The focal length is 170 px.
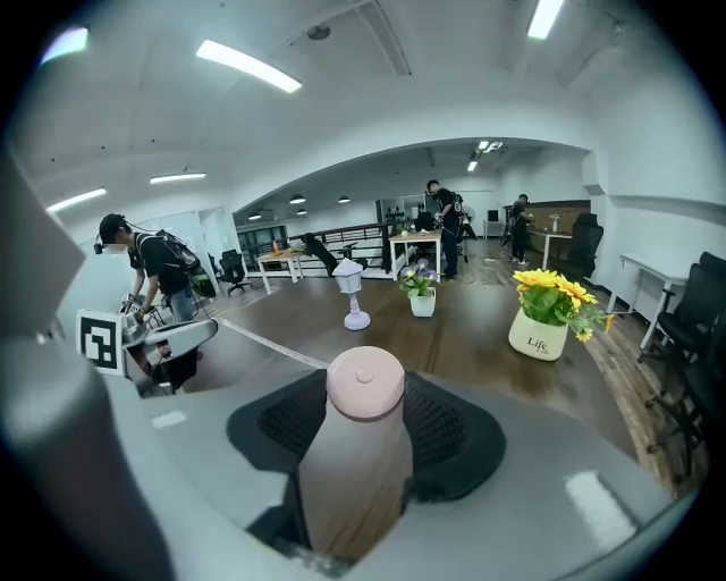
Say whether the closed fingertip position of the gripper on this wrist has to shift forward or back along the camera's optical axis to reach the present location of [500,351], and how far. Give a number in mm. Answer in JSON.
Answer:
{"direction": "forward", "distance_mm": 189}

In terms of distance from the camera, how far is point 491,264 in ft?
10.057

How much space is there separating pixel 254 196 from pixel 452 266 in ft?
15.466

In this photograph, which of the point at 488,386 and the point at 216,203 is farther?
the point at 216,203

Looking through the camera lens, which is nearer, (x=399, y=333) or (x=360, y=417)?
(x=360, y=417)

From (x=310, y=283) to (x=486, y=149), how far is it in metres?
4.750

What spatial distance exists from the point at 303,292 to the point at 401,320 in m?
0.538

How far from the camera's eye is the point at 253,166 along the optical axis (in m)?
3.100

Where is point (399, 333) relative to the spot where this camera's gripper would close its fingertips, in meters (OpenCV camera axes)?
(0.095, 0.066, 0.317)

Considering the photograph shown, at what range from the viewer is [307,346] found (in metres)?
0.417

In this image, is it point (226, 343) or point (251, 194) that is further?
point (251, 194)

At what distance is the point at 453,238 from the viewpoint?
2439 mm

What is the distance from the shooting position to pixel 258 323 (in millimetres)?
558

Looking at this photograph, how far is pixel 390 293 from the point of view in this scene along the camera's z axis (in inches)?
26.19

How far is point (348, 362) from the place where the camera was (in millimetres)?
97

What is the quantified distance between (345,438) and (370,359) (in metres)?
0.206

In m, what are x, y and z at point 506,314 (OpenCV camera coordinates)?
(0.404, 0.080, 0.403)

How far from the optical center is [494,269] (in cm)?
282.0

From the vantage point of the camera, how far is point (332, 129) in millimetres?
2254

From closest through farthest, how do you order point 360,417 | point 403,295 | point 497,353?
1. point 360,417
2. point 497,353
3. point 403,295

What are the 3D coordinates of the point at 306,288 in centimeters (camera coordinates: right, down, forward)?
(-30.8, 0.9, 85.9)

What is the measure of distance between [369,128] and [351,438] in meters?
3.274

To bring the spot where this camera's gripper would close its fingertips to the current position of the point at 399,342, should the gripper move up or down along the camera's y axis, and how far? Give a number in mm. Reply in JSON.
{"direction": "down", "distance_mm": 78}

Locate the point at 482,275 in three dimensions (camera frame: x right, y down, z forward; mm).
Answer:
(2057, -208, 2645)

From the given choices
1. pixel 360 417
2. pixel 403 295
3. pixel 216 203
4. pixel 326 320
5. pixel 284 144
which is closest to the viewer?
pixel 360 417

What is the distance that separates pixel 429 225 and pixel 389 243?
37.61 inches

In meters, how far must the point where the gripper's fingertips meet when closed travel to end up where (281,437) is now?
0.061
